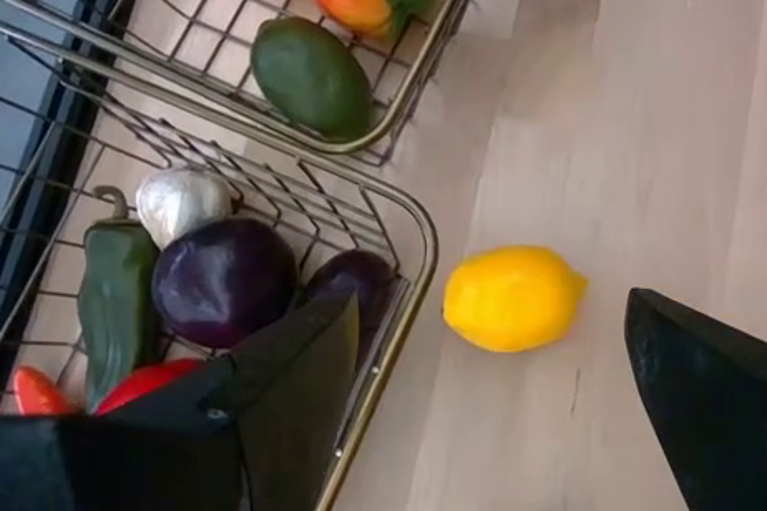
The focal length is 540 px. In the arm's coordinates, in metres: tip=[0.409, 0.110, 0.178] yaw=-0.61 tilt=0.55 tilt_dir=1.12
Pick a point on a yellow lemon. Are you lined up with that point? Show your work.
Yellow lemon: pixel (513, 296)
Going straight down, the gripper lands at: (503, 319)
Error right in the picture ≈ 0.006 m
Error up in the picture ≈ 0.011 m
Picture right, in the arm's axes = (cos(yaw), sin(yaw)) = (cos(-0.61), sin(-0.61)) = (0.820, -0.573)
Picture up, in the arm's axes = (-sin(yaw), cos(yaw)) = (0.573, 0.820)
Move = error right · picture right + error up · picture up = 0.006 · (0.820, -0.573) + 0.011 · (0.573, 0.820) = (0.011, 0.006) m
Goal = tip + move = (0.409, 0.110) + (0.011, 0.006) = (0.420, 0.116) m
Distance to move = √(0.011² + 0.006²) = 0.013 m
Lined up (within 0.02 m)? 0.013 < 0.02, so yes
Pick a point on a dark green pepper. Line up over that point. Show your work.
Dark green pepper: pixel (117, 296)
Going straight down, the gripper lands at: (503, 319)
Error right in the picture ≈ -0.196 m
Error up in the picture ≈ 0.013 m
Picture right, in the arm's axes = (cos(yaw), sin(yaw)) = (cos(-0.61), sin(-0.61)) = (0.820, -0.573)
Picture up, in the arm's axes = (-sin(yaw), cos(yaw)) = (0.573, 0.820)
Move = error right · picture right + error up · picture up = -0.196 · (0.820, -0.573) + 0.013 · (0.573, 0.820) = (-0.153, 0.123) m
Goal = tip + move = (0.409, 0.110) + (-0.153, 0.123) = (0.256, 0.233) m
Distance to move = √((-0.153)² + 0.123²) = 0.196 m
Lined up before the move (within 0.02 m)? 0.196 ≥ 0.02, so no
